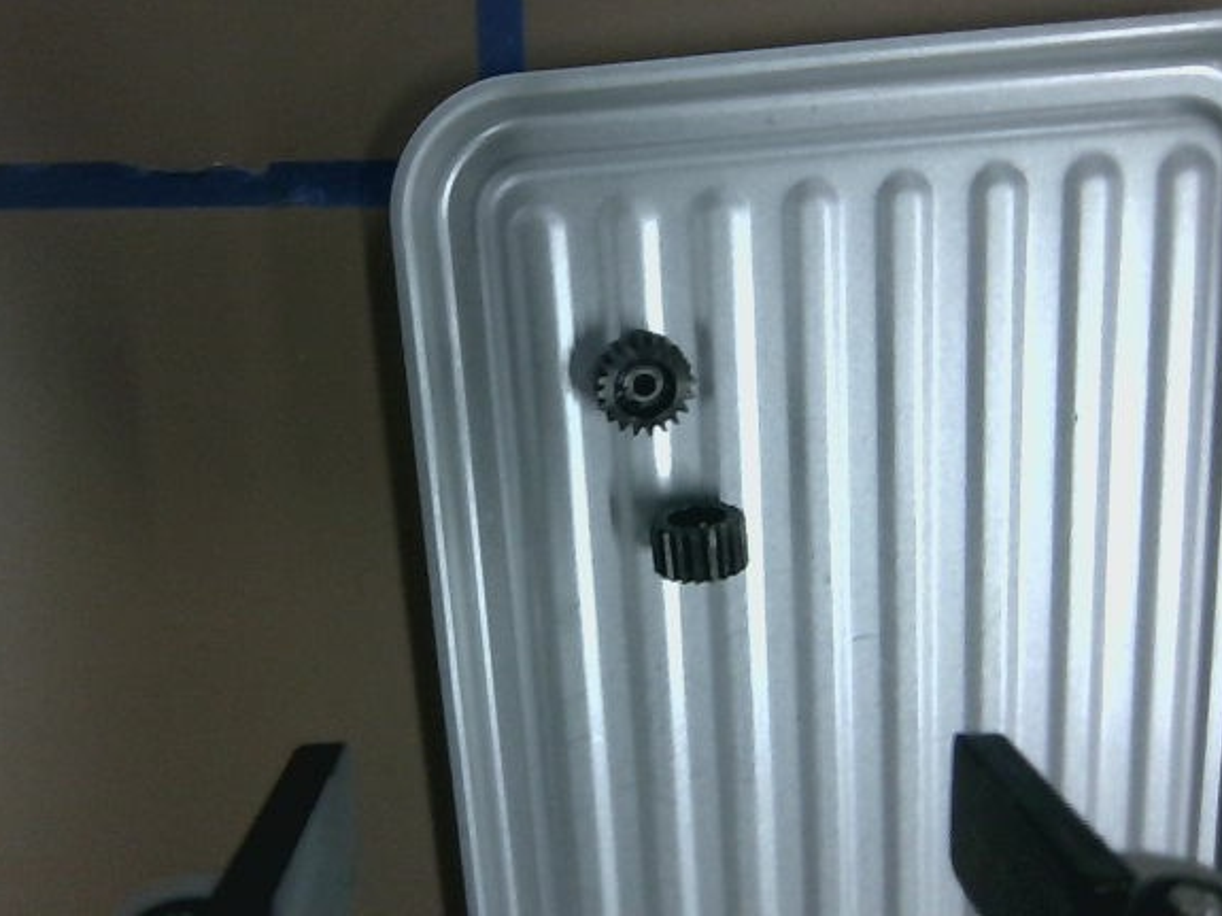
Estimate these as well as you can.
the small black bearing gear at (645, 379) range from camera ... 21.6cm
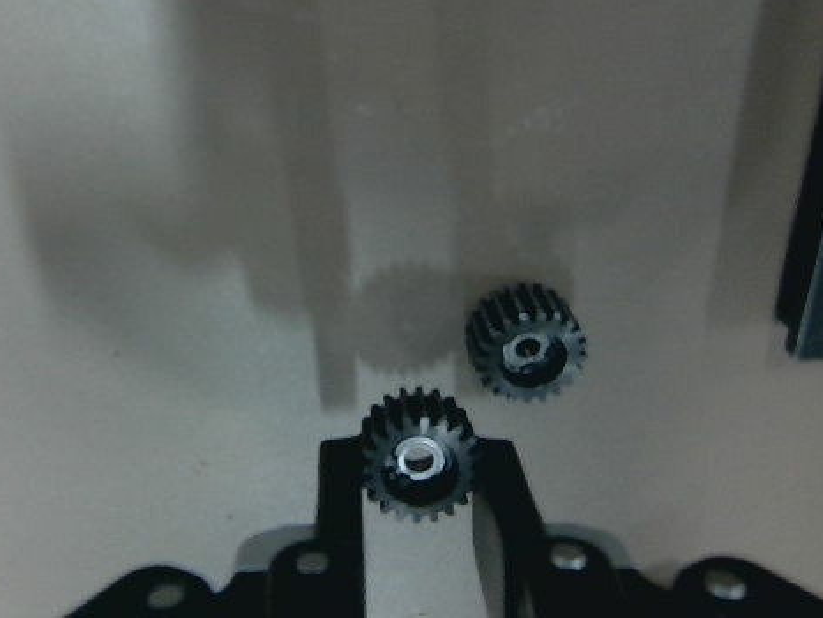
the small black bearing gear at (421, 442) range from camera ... 15.1cm
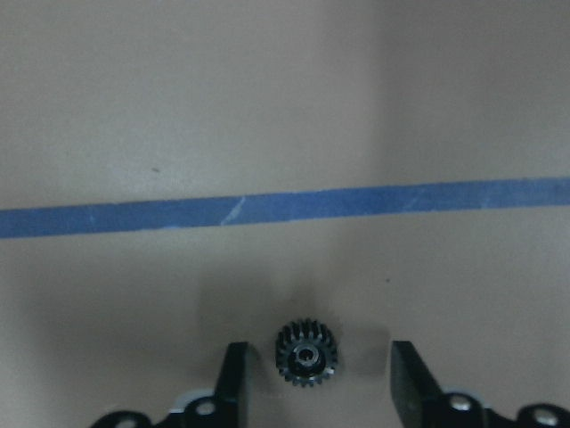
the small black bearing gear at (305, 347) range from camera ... 14.8cm
